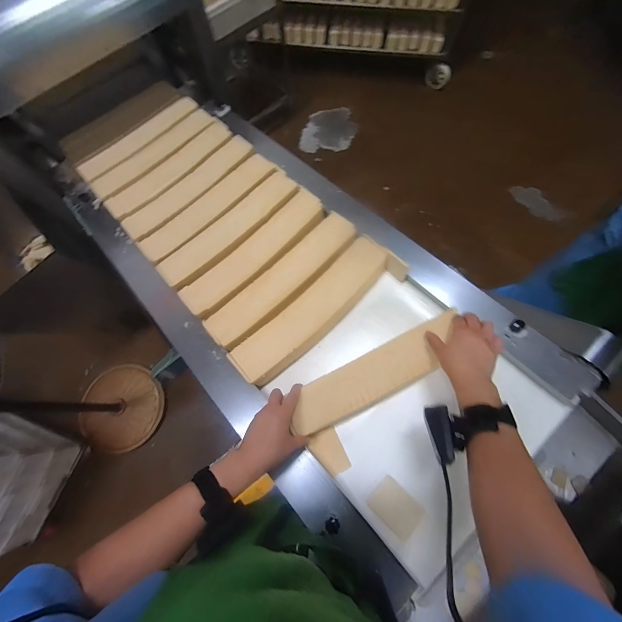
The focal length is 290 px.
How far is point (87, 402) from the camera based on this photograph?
142.2 cm

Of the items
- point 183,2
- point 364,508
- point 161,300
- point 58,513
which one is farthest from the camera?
point 58,513

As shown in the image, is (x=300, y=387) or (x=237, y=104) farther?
(x=237, y=104)

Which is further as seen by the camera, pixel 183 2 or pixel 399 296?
pixel 183 2

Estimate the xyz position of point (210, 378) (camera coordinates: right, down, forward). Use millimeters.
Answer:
(-202, 136, 584)

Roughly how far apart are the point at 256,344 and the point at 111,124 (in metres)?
0.834

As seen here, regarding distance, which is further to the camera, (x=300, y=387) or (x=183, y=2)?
(x=183, y=2)

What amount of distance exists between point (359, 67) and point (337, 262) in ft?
7.014

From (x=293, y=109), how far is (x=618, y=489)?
2.790m

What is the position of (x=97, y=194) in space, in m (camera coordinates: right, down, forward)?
(-0.581, -0.316, 0.793)

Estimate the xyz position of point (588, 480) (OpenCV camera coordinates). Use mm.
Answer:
(1251, 763, 1311)

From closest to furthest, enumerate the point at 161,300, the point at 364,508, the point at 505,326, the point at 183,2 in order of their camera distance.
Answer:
1. the point at 364,508
2. the point at 505,326
3. the point at 161,300
4. the point at 183,2

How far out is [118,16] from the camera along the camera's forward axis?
0.684 m

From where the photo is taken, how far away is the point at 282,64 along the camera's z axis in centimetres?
187.3

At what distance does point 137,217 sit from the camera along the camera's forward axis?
2.315 ft

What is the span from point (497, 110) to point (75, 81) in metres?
2.534

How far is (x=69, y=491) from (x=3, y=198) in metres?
1.298

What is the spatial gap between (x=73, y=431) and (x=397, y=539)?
1.614 m

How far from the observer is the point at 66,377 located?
1.531 m

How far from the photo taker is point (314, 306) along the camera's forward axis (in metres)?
0.561

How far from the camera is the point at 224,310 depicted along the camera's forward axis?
0.592 meters

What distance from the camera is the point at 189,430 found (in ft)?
4.977

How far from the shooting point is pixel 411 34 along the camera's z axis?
1.906 m
